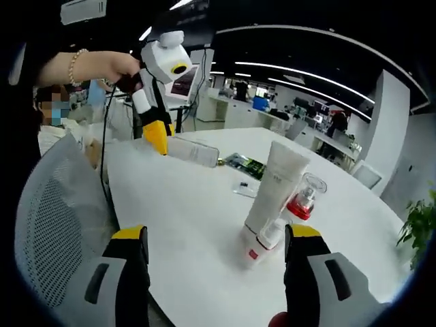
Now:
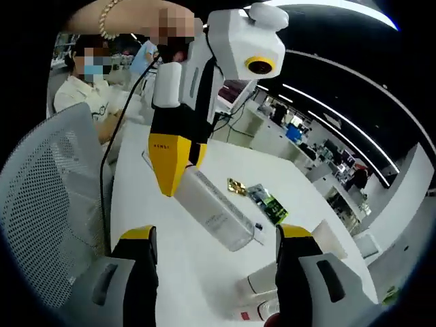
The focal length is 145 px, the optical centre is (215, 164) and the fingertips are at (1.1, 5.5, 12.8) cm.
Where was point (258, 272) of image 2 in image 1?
[250, 213]
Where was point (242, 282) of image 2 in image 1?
[242, 229]
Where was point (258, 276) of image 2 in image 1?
[250, 216]
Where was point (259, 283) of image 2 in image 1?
[254, 222]
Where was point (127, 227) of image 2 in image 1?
[128, 223]
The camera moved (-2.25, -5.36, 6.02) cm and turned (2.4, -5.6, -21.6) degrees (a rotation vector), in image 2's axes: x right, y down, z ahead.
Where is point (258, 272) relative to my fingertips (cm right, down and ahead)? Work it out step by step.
Match in image 1: (250, 213)
Lens distortion: too large to triangulate
Estimated depth ≈ 17.6 cm
Right of the camera ≈ 6.9 cm
Down from the camera ≈ 17.4 cm
From the fingertips = (right, down, depth) - fingertips = (6.9, 17.4, 17.6) - (1.1, 5.5, 12.8) = (5.8, 11.9, 4.8) cm
Between the fingers? no
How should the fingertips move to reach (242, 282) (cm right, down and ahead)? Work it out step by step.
Match in image 1: (242, 229)
Lens distortion: too large to triangulate
Estimated depth ≈ 18.6 cm
Right of the camera ≈ 4.8 cm
Down from the camera ≈ 20.7 cm
From the fingertips = (right, down, depth) - fingertips = (4.8, 20.7, 18.6) - (1.1, 5.5, 12.8) = (3.7, 15.2, 5.8) cm
Between the fingers? no
